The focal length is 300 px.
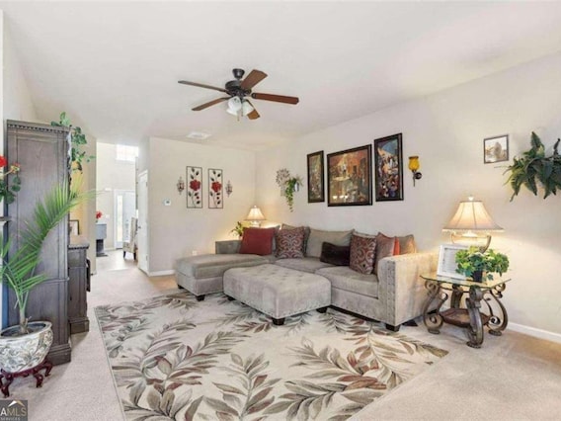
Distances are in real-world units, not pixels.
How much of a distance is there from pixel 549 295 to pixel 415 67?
2.48 metres

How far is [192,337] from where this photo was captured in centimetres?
283

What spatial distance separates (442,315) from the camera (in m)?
2.96

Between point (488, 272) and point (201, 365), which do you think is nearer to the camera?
point (201, 365)

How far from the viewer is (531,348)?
8.48 feet

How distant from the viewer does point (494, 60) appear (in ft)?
9.31

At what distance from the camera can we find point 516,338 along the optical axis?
2.79m

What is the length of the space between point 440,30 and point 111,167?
10.5 meters

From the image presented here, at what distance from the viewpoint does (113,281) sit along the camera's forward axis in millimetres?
5230

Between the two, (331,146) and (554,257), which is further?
(331,146)

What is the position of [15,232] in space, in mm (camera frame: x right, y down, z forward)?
(-1953, 164, 2213)

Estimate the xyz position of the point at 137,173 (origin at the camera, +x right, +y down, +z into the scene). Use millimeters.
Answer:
(-3214, -833, 6765)

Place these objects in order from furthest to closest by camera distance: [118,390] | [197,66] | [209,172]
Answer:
[209,172] → [197,66] → [118,390]

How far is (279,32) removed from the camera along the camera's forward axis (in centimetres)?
238

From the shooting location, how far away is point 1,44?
217cm

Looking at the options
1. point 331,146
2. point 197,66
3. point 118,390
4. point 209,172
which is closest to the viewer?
point 118,390

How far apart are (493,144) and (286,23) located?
2.41m

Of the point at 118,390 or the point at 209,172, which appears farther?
the point at 209,172

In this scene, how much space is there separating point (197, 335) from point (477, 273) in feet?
8.78

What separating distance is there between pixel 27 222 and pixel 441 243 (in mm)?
3949

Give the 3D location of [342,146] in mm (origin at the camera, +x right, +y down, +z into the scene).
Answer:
(976, -1007, 4754)

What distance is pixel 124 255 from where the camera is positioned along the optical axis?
8327 mm

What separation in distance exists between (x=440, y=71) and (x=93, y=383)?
13.2ft
